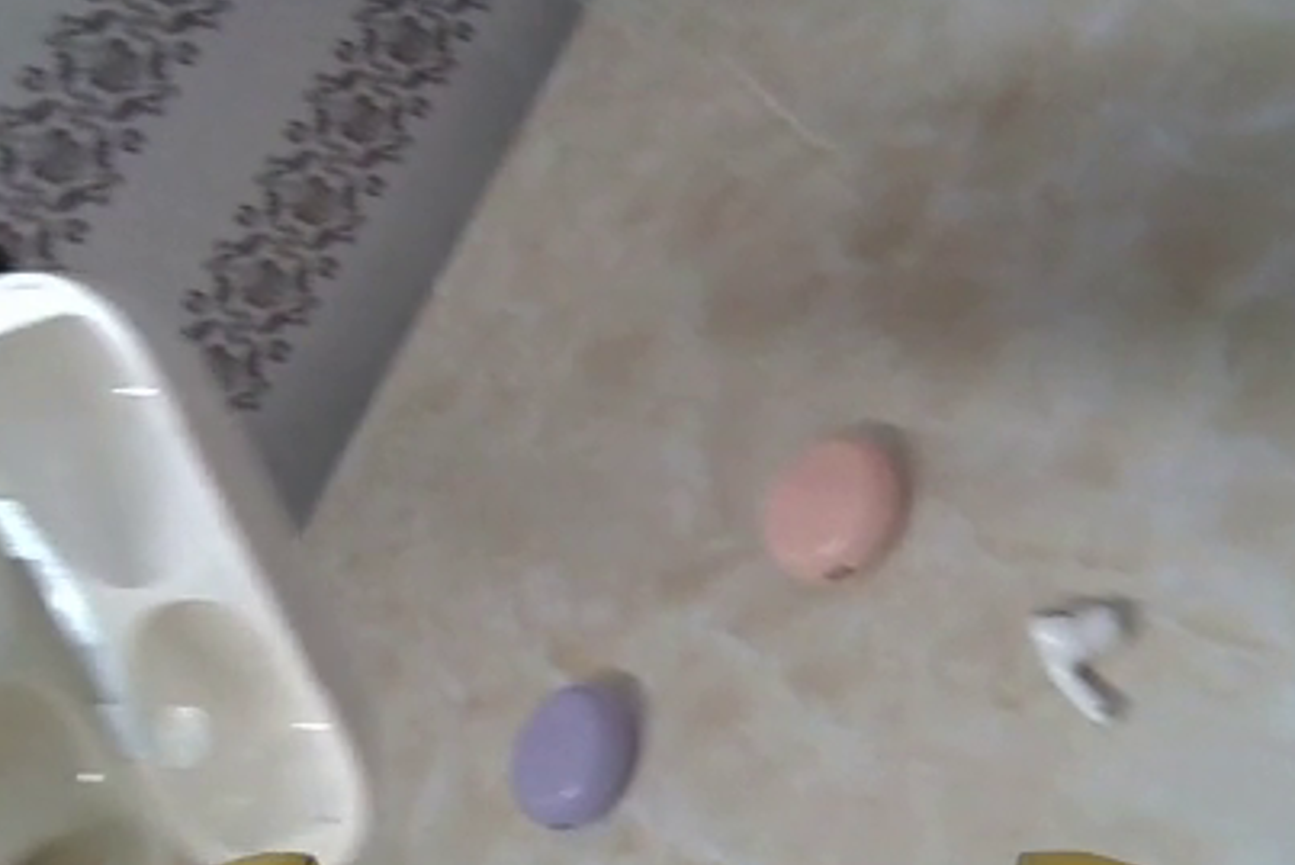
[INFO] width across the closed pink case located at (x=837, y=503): 48 mm
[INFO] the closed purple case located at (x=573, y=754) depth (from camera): 427 mm
